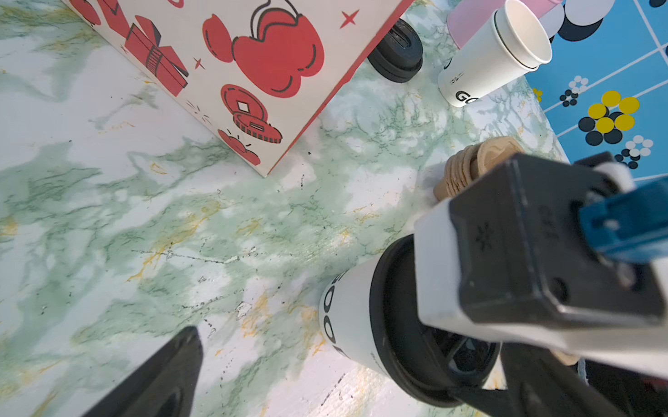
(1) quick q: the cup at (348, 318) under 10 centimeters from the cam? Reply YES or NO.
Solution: NO.
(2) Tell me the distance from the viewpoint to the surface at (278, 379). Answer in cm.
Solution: 24.9 centimeters.
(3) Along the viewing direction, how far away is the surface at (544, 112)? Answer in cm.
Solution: 56.8 centimeters.
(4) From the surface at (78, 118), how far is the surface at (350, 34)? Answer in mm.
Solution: 215 millimeters.
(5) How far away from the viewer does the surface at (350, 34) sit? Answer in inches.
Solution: 5.2 inches.
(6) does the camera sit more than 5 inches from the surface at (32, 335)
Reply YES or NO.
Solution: YES.
